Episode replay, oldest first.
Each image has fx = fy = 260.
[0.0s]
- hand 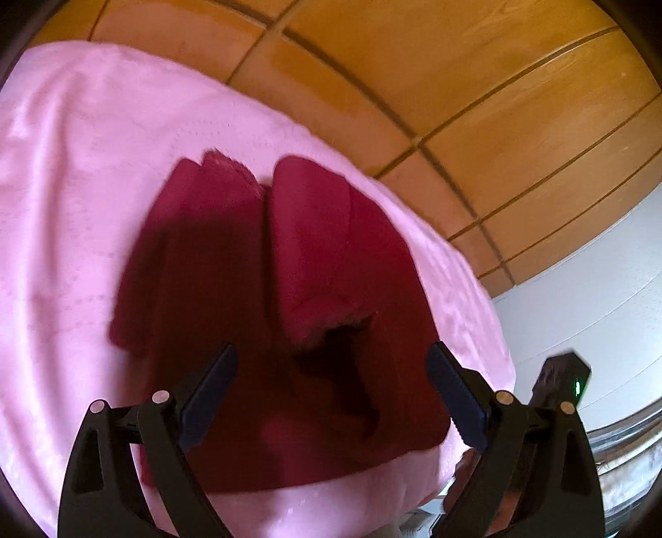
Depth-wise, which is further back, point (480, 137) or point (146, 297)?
point (480, 137)
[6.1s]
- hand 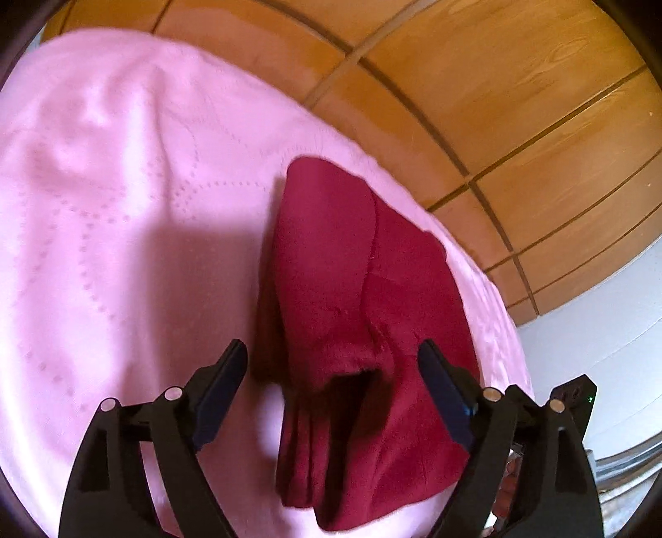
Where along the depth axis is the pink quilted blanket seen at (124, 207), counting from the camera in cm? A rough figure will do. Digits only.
10
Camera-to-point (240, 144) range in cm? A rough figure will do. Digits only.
19
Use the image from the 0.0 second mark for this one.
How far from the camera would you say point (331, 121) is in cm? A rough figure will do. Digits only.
42
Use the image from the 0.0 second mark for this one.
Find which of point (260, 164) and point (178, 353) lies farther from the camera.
point (260, 164)
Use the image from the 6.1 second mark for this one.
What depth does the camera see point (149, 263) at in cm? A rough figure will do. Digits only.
10
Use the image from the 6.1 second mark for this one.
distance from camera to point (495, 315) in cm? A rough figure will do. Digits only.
62
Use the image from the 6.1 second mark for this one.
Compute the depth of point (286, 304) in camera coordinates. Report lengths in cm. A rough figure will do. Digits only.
14
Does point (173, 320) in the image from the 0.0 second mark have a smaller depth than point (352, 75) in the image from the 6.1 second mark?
Yes.
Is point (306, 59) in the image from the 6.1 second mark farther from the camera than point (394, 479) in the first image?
Yes.
